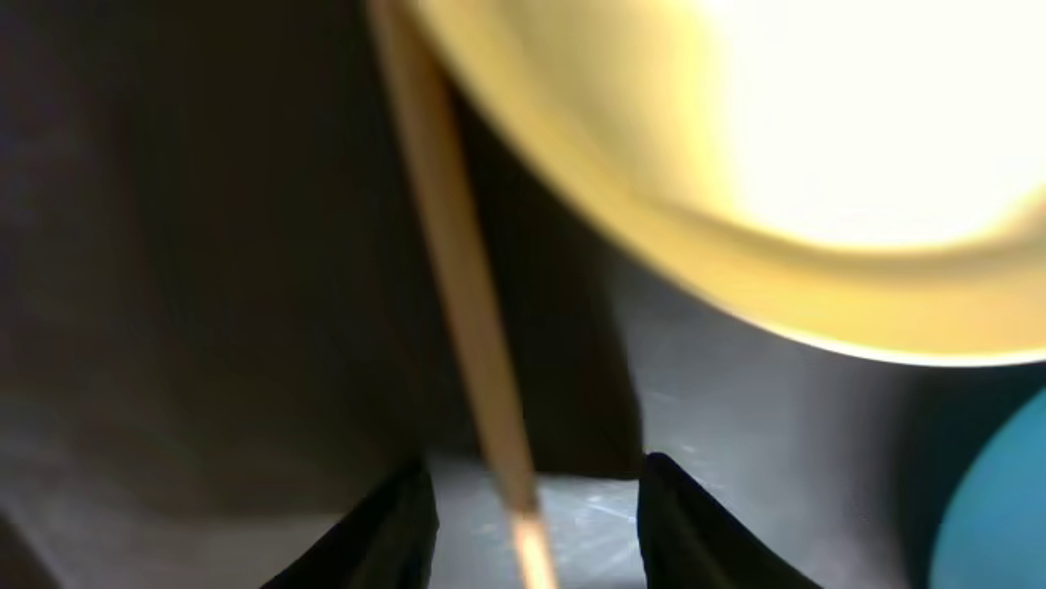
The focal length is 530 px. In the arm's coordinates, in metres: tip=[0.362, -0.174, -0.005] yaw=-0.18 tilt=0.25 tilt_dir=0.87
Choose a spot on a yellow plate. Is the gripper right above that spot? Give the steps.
Yellow plate: at (662, 133)
Going straight down, the gripper lands at: (521, 483)
Offset right in the picture ≈ 0.019 m
Offset up in the picture ≈ 0.060 m
Picture right, in the arm's axes = (cos(yaw), sin(yaw)) = (cos(-0.18), sin(-0.18)) = (0.984, -0.179)
Picture up, in the arm's axes = (-sin(yaw), cos(yaw)) = (0.179, 0.984)
Move = offset right × picture right + offset up × picture up = 0.019 × (0.984, -0.179) + 0.060 × (0.179, 0.984) = (0.029, 0.056) m
Goal = tip + move = (0.362, -0.174) + (0.029, 0.056) = (0.391, -0.118) m
Length of the move = √(0.029² + 0.056²) = 0.063 m
Lined up (within 0.02 m)? 0.063 ≥ 0.02, so no
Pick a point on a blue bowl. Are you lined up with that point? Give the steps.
Blue bowl: at (989, 553)
Going straight down, the gripper lands at: (521, 483)
Offset right in the picture ≈ 0.084 m
Offset up in the picture ≈ -0.011 m
Picture right, in the arm's axes = (cos(yaw), sin(yaw)) = (cos(-0.18), sin(-0.18)) = (0.984, -0.179)
Picture up, in the arm's axes = (-sin(yaw), cos(yaw)) = (0.179, 0.984)
Move = offset right × picture right + offset up × picture up = 0.084 × (0.984, -0.179) + (-0.011) × (0.179, 0.984) = (0.081, -0.026) m
Goal = tip + move = (0.362, -0.174) + (0.081, -0.026) = (0.443, -0.200) m
Length of the move = √(0.081² + (-0.026)²) = 0.085 m
Lined up (within 0.02 m)? 0.085 ≥ 0.02, so no
